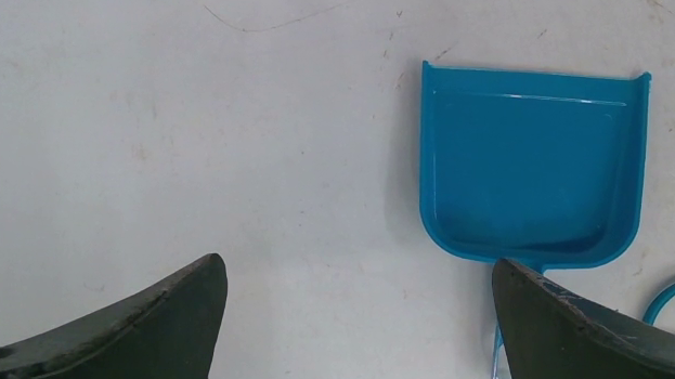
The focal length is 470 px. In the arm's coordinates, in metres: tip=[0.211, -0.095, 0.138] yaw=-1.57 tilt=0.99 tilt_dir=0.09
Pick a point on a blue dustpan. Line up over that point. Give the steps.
Blue dustpan: at (535, 136)
Where the gripper would land: (388, 266)
Gap right in the image ≈ 0.087 m
Gap up in the image ≈ 0.075 m
Image right, in the arm's axes = (cos(yaw), sin(yaw)) = (cos(-1.57), sin(-1.57)) = (0.001, -1.000)
Image up, in the arm's axes = (-sin(yaw), cos(yaw)) = (1.000, 0.001)
Move = gap right × image right + gap up × image up = 0.087 × (0.001, -1.000) + 0.075 × (1.000, 0.001) = (0.075, -0.087) m
Target = tip + move = (0.211, -0.095) + (0.075, -0.087) = (0.286, -0.182) m
Distance to move = √(0.075² + (-0.087)²) = 0.115 m
Already lined up (within 0.02 m)? 0.115 ≥ 0.02, so no
